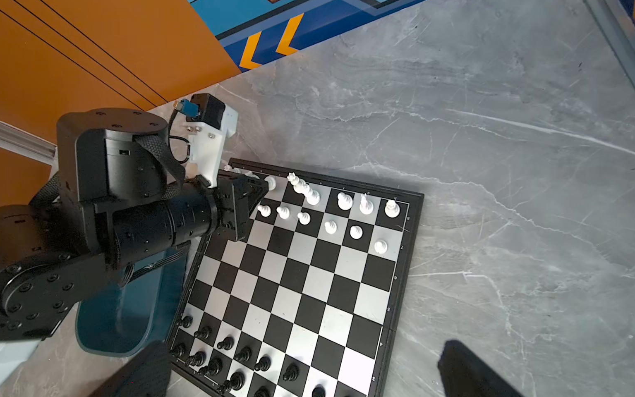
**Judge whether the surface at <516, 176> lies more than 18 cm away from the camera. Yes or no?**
Yes

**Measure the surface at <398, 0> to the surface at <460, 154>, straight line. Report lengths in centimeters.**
28.3 cm

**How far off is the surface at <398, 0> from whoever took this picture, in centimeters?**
47.9 cm

